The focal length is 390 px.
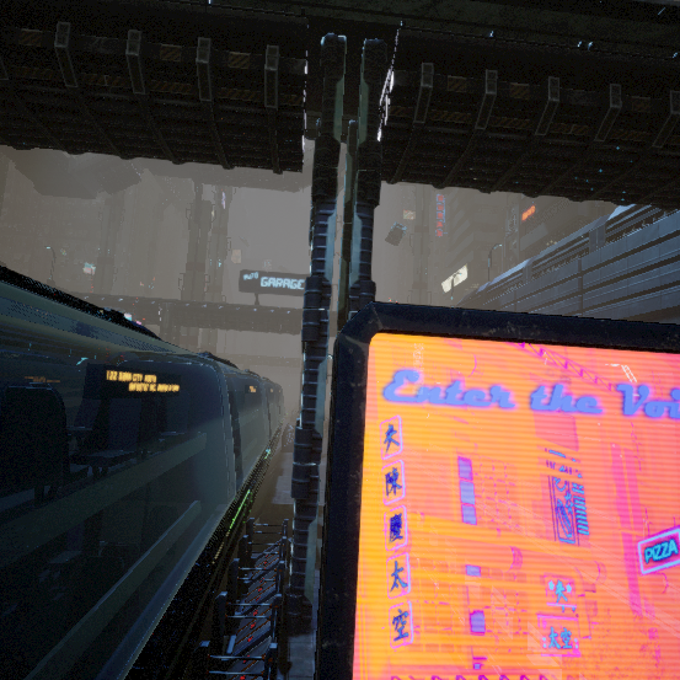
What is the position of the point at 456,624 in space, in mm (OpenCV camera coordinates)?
(1993, 4877, 6702)

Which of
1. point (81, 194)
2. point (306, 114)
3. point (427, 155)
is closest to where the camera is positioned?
point (427, 155)

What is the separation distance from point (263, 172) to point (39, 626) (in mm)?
45961

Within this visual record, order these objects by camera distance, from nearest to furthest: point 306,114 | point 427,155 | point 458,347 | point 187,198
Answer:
point 427,155 → point 306,114 → point 458,347 → point 187,198

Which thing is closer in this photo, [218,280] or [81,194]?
[81,194]

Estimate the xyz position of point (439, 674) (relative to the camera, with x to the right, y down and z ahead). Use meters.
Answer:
(1.60, 5.42, 6.30)

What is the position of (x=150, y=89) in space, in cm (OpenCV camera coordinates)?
(-388, -511, 803)

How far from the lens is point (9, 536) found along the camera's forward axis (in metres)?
1.98

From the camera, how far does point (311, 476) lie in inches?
290

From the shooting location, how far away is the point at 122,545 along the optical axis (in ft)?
14.7

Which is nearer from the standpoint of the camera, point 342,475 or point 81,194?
point 342,475

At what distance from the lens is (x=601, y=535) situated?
14.1 metres

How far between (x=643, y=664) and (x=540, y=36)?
1225 cm

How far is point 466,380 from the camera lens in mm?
32995

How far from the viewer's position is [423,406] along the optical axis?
42980 millimetres

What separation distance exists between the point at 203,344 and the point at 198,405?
170 ft

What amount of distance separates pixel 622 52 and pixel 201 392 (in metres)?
11.2

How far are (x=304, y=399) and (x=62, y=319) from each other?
4556 millimetres

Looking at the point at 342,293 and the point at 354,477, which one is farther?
the point at 342,293

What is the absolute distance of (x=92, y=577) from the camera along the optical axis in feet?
13.3

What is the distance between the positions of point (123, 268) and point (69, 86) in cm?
7777

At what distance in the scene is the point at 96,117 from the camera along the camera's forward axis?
28.4 ft

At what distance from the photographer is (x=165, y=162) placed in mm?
44397
